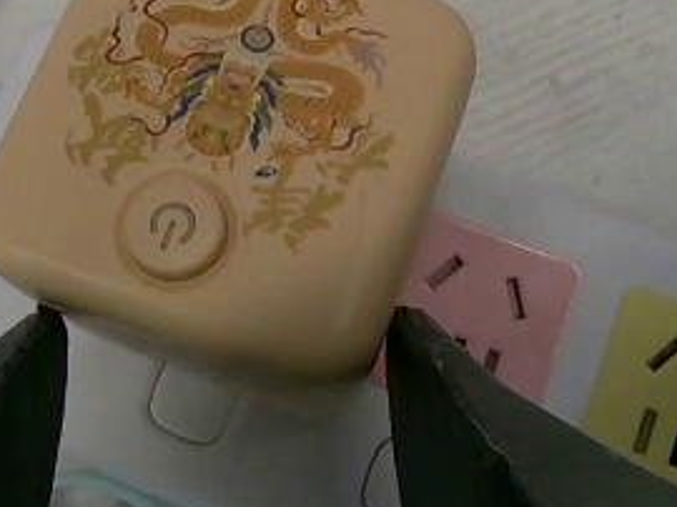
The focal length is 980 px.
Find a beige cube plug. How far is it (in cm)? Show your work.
Position in the image: (214, 169)
Endpoints: (36, 77), (421, 221)
Span in pixels = sqrt((421 - 36)^2 + (221 - 77)^2) = 411 px
Real span ≈ 4.8 cm
Distance from the camera = focal length * real span / span in pixels = 980 * 4.8 / 411 = 11.4 cm
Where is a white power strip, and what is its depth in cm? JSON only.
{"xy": [299, 475], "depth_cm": 16.7}
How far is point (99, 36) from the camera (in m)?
0.116
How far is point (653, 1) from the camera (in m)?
0.211
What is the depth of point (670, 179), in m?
0.208
